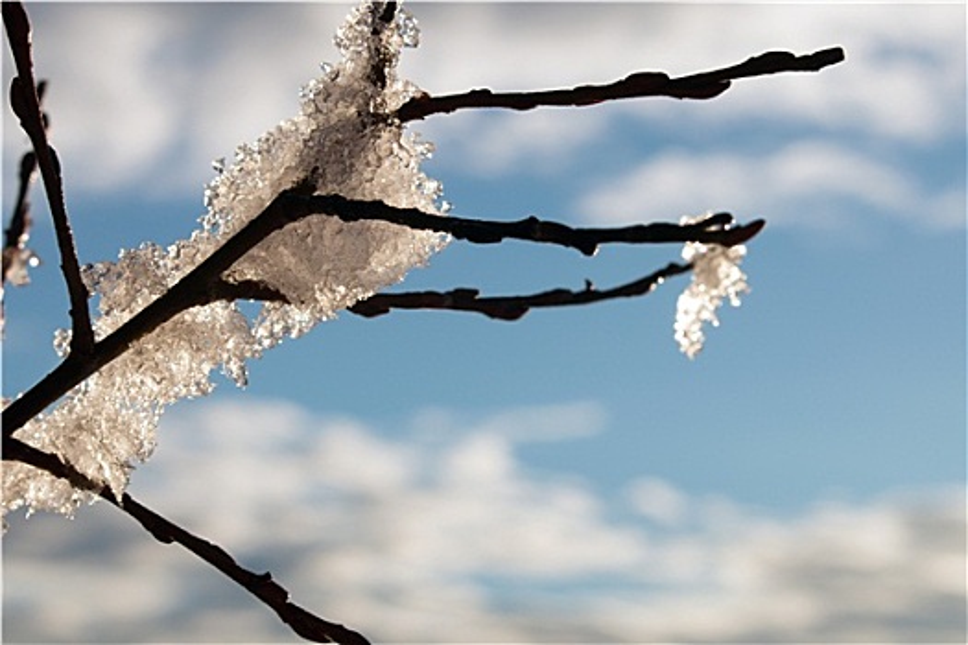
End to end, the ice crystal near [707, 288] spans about 1.0 inches.
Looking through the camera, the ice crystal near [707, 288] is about 14.7 inches away.
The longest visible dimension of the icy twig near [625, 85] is 3.6 inches.
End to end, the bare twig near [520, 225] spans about 3.4 inches.
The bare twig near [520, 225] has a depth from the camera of 14.3 inches.
